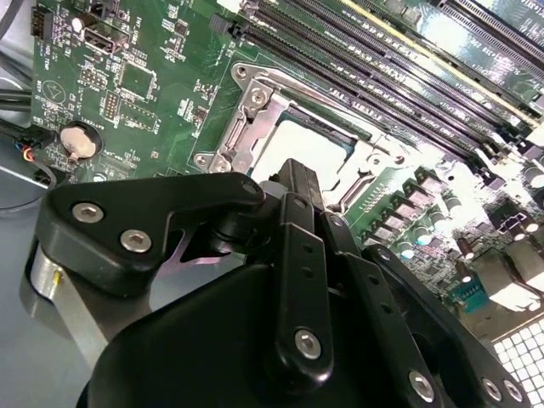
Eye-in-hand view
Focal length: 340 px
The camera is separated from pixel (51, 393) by 142 millimetres.
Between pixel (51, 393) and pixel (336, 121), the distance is 178 millimetres.
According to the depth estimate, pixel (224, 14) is 137 millimetres from the camera.
